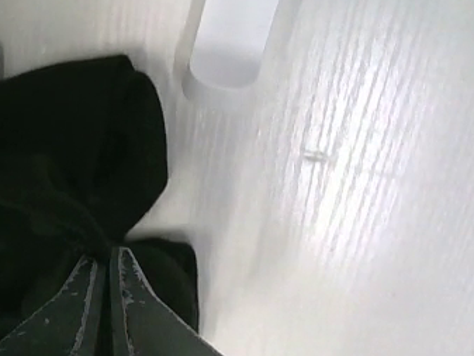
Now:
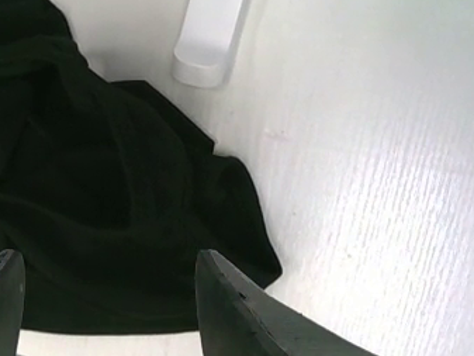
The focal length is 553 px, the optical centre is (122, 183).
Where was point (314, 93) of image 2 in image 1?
[365, 105]
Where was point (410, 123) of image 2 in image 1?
out of view
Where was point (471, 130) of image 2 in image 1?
out of view
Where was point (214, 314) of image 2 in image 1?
on the gripper
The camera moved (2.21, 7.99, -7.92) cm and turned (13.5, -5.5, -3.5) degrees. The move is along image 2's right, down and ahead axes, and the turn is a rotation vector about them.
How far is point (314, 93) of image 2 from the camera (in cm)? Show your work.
Same point in image 1: (365, 105)
Lens distortion: small
With the camera's turn undone = (365, 105) rotated by (-13.5, 5.5, 3.5) degrees = (431, 253)
Disparity in y = 253 − 93 = 160 px
Pixels from centre = 253 − 183 = 70 px
Depth = (focal length × move down − pixels from centre × move ahead) ÷ disparity = (553 × 7.99 − 70 × (-7.92)) ÷ 160 = (4418.47 − (-554.4)) ÷ 160 = 4972.87 ÷ 160 = 31.1 cm
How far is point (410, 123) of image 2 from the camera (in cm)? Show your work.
Same point in image 1: out of view, so can't triangulate
Depth ≈ 29.8 cm
